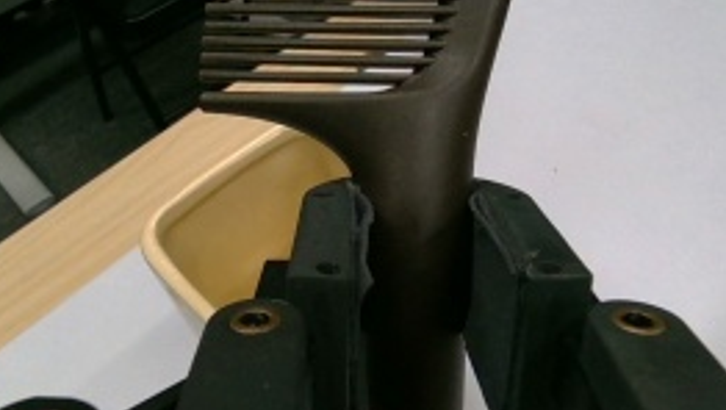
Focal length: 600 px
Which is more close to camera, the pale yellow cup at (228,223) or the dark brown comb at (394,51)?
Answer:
dark brown comb
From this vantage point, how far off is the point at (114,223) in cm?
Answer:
38.3
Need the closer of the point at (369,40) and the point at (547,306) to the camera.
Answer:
point at (547,306)
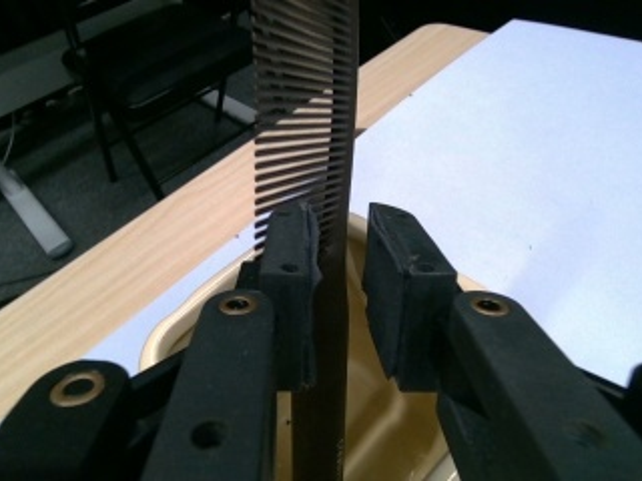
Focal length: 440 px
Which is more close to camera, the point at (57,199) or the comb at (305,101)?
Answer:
comb at (305,101)
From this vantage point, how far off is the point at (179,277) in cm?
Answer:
29.7
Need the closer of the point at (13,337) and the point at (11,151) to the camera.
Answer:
point at (13,337)
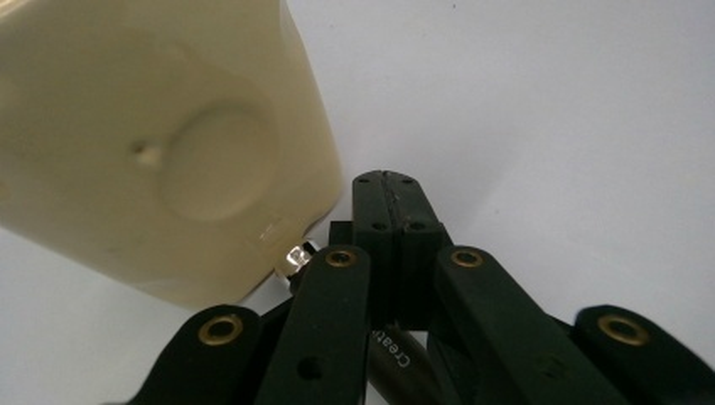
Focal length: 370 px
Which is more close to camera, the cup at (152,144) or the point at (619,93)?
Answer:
cup at (152,144)
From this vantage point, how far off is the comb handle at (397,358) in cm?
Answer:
9.2
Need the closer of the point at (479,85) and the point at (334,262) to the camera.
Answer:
point at (334,262)
